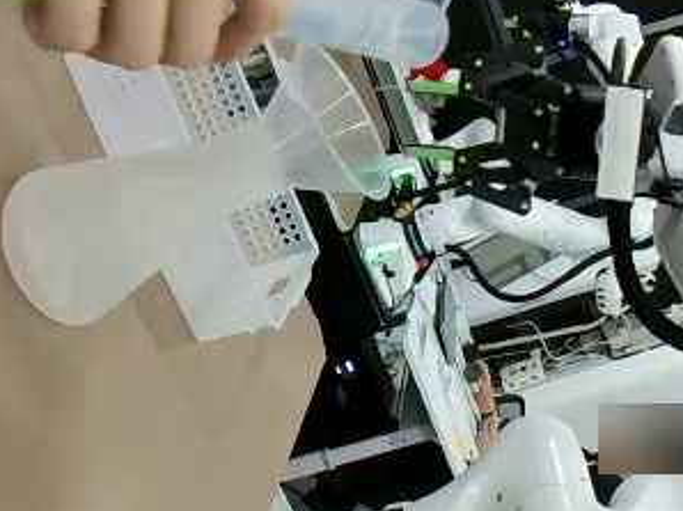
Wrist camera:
- Need to know the nearer one: the spot at pixel 230,509 or the spot at pixel 271,266. Format: JSON
- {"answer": "spot at pixel 230,509"}
- Is the spot at pixel 173,207 more in the foreground than the spot at pixel 631,358? Format: JSON
- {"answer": true}
- Could you estimate how far the spot at pixel 234,342 is from the camera? In inches, please. Roughly is fine. Format: JSON
- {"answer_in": 30}
- Calculate the distance from the spot at pixel 631,358 to the spot at pixel 118,138. In inches, please. Roughly is fine. Format: JSON
- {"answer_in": 183}
- how far away is the spot at pixel 118,138 from the camera in this shot
In inches, please. Roughly is fine. Format: JSON
- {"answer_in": 25}
- How far back from the lens is the spot at pixel 95,140? In inches, please. Roughly is fine. Format: JSON
- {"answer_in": 25}
- how far away is the spot at pixel 230,509 from the spot at pixel 95,140
In inches, please. Roughly is fine. Format: JSON
- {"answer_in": 12}
